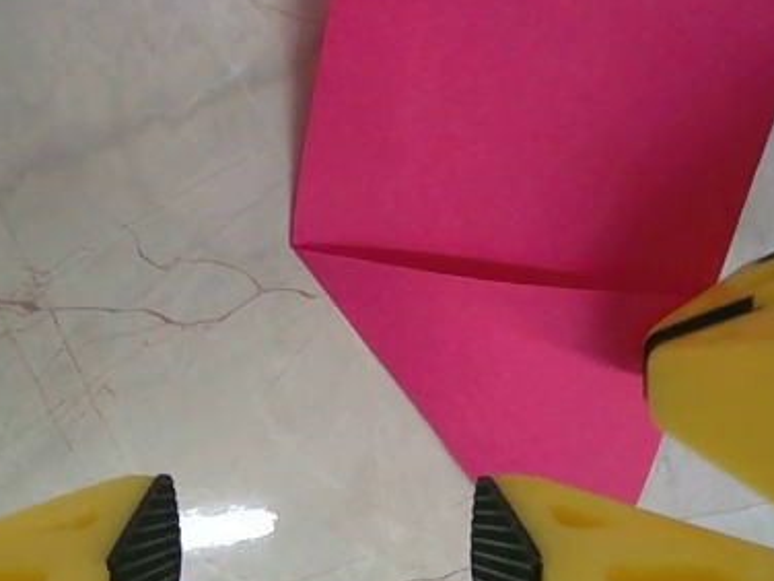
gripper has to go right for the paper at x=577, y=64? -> yes
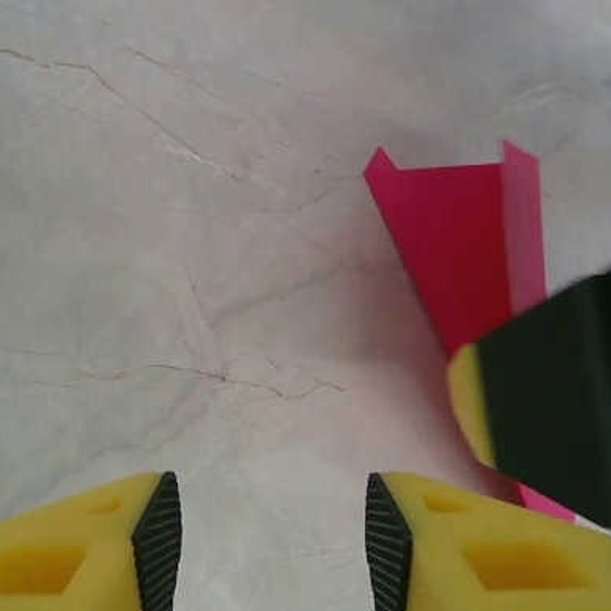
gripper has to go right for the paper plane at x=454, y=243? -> yes
